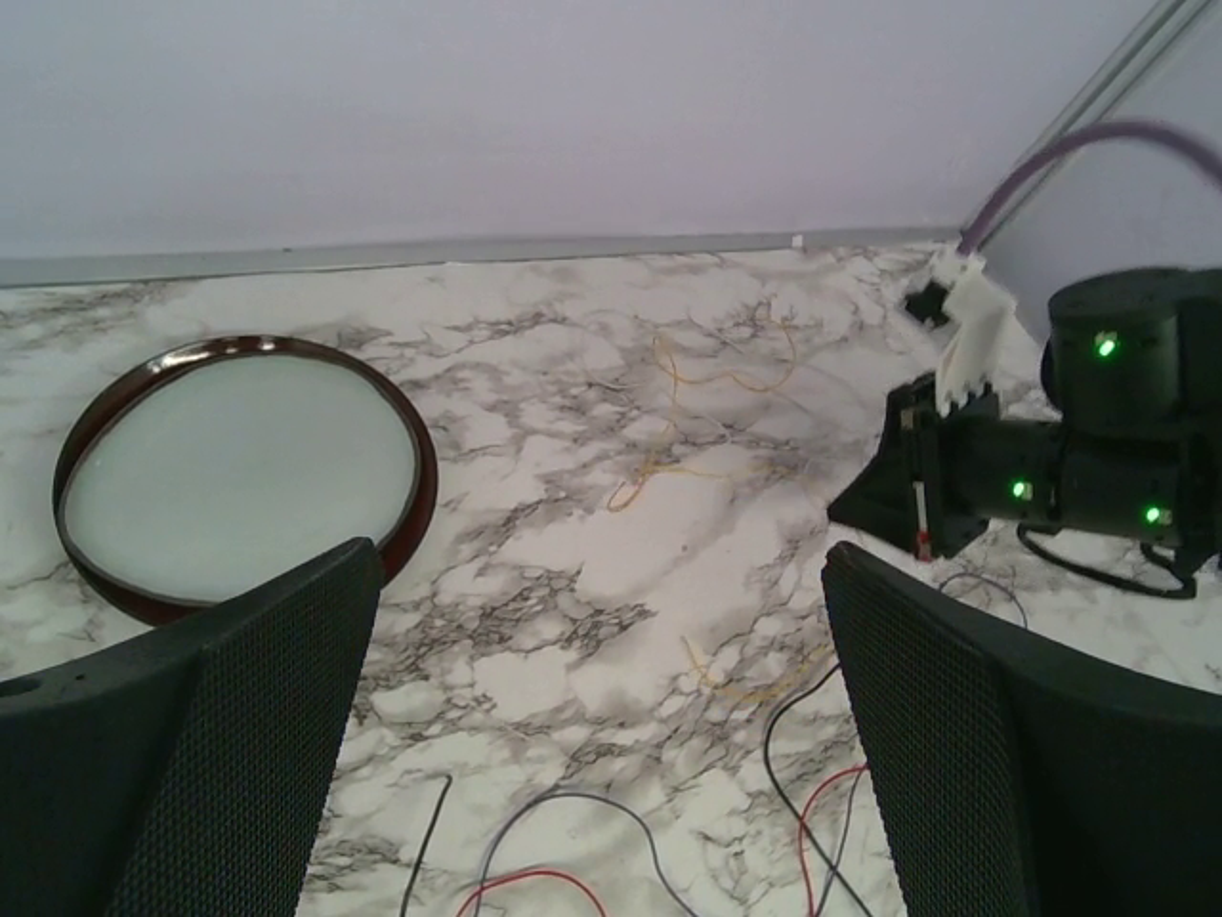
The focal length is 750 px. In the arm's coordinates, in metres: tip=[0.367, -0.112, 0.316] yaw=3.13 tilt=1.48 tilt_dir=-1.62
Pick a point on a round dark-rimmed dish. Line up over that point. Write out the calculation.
Round dark-rimmed dish: pixel (149, 377)
Where the gripper would land: (420, 809)
Gap right in the image ≈ -0.193 m
Gap up in the image ≈ 0.221 m
Image right, in the arm's axes = (cos(yaw), sin(yaw)) = (cos(3.13), sin(3.13)) = (-1.000, 0.012)
Image up, in the arm's axes = (-sin(yaw), cos(yaw)) = (-0.012, -1.000)
Move = gap right × image right + gap up × image up = -0.193 × (-1.000, 0.012) + 0.221 × (-0.012, -1.000) = (0.190, -0.223) m
Target = tip + move = (0.367, -0.112) + (0.190, -0.223) = (0.557, -0.335) m
Length of the move = √(0.190² + (-0.223)²) = 0.293 m
Lined up already (within 0.02 m)? 0.293 ≥ 0.02, so no
